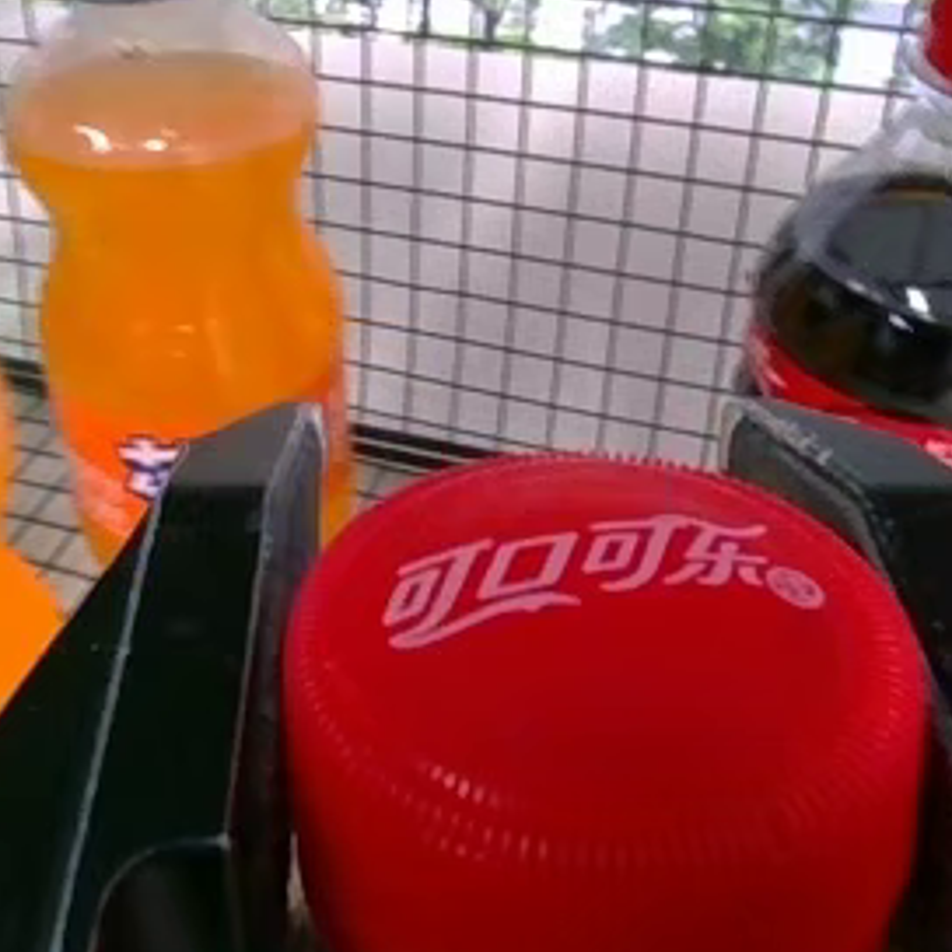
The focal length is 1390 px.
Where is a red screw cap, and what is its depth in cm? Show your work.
Pixel: (607, 729)
Endpoints: (295, 787), (918, 787)
Span in pixels = 918 - 295 = 623 px
Physical span ~ 2.8 cm
Distance = focal length * physical span / span in pixels = 1390 * 2.8 / 623 = 6.2 cm
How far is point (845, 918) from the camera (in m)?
0.060
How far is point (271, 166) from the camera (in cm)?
25.7
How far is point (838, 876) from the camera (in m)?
0.059
